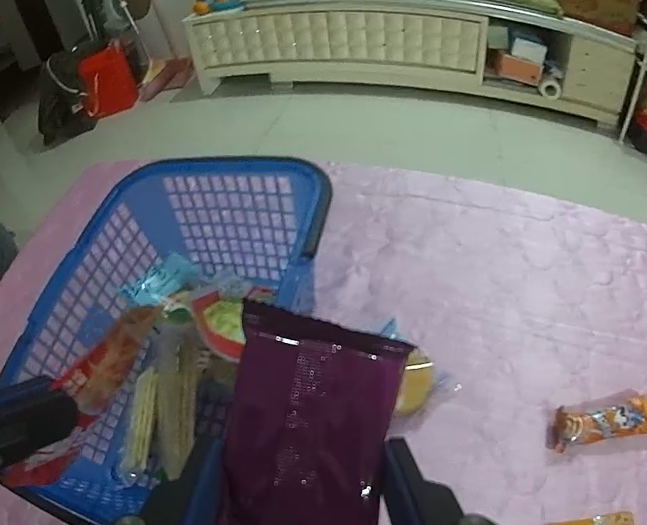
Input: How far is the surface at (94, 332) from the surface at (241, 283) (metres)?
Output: The surface at (94, 332) and the surface at (241, 283) are 0.132 m apart.
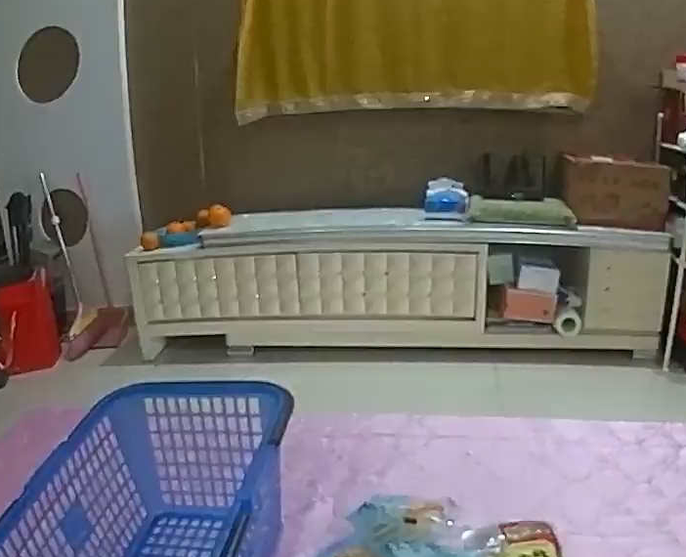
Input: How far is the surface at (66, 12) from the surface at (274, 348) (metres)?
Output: The surface at (66, 12) and the surface at (274, 348) are 1.536 m apart.
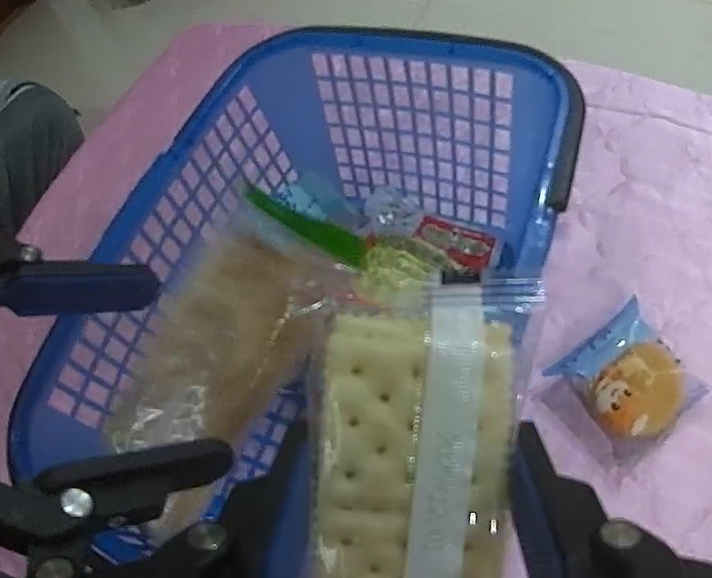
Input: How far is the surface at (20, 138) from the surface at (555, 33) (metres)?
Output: The surface at (20, 138) and the surface at (555, 33) are 1.066 m apart.
